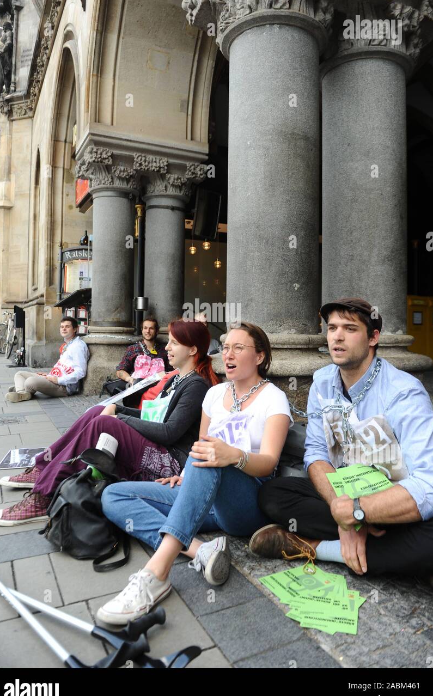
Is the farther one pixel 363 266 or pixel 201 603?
pixel 363 266

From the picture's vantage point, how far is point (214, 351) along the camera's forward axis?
5697mm

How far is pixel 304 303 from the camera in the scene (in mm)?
3762

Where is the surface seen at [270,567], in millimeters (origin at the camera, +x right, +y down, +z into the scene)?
(265, 1065, 2354)

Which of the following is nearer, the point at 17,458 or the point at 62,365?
the point at 17,458

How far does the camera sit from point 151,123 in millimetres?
8212

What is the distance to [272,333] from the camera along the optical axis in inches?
145

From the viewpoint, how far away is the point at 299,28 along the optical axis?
3.72 m

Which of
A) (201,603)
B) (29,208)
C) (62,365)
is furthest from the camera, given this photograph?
(29,208)

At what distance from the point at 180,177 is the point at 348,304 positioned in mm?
6887

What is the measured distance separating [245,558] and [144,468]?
873mm

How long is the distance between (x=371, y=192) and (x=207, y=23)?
2.14 meters

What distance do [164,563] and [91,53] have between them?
861 cm

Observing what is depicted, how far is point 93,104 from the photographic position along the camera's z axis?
7.91 metres

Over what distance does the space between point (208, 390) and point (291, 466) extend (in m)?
0.67

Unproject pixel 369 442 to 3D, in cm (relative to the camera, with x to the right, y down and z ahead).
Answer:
(72, 44, 226)

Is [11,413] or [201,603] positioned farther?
[11,413]

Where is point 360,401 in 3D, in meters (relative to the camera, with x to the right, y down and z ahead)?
(0.71, 0.26, 2.37)

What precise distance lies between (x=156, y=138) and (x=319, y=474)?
736 cm

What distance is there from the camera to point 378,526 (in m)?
2.13

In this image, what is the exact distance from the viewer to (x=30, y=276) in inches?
692

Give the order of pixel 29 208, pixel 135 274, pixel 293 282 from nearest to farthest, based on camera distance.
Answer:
pixel 293 282
pixel 135 274
pixel 29 208

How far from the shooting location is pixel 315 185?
12.5 feet
